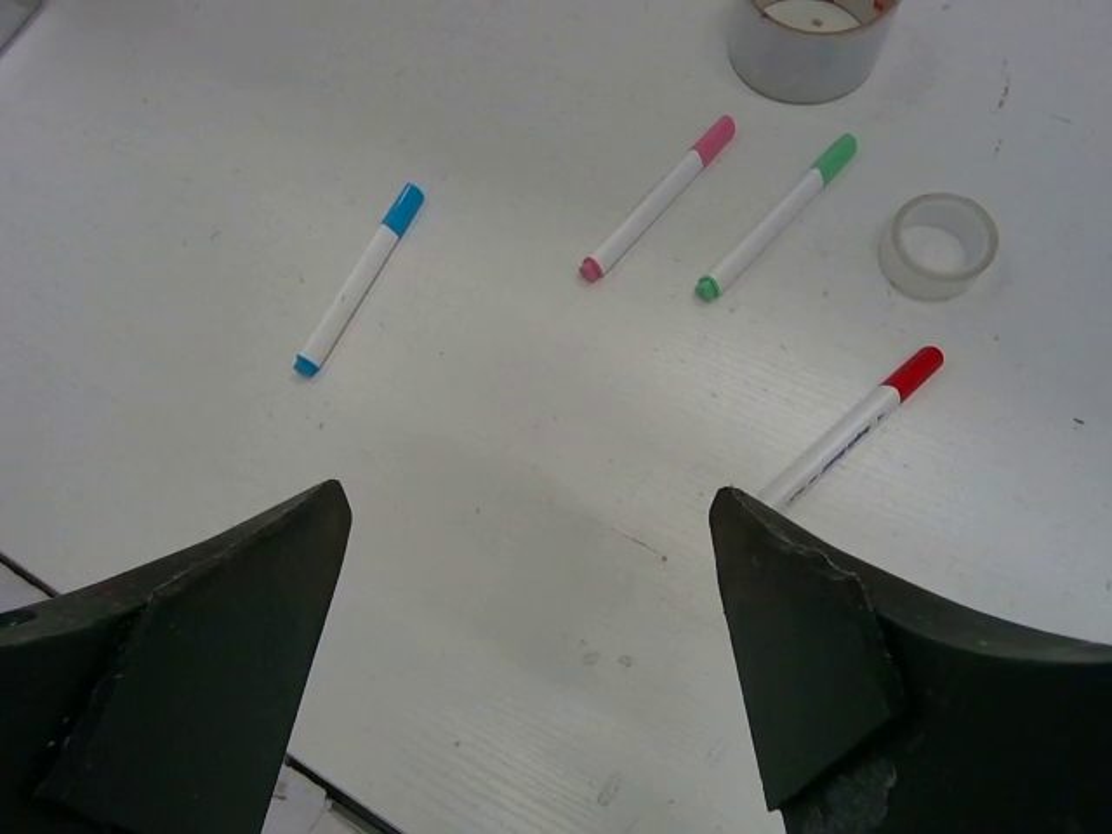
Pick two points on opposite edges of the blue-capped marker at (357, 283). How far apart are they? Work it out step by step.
True span ≈ 12.4 cm
Edges: (300, 375), (418, 188)
Span in pixels = √((418 − 300)² + (375 − 188)²) = 221 px
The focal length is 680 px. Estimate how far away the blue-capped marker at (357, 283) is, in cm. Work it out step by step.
Distance = focal length × true span ÷ span in pixels = 680 × 12.4 ÷ 221 = 38.2 cm
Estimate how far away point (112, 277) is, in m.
0.395
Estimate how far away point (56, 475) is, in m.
0.357
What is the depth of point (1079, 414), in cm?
31.0
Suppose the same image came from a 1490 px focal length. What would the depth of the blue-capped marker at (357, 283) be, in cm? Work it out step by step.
Distance = focal length × true span ÷ span in pixels = 1490 × 12.4 ÷ 221 = 83.6 cm
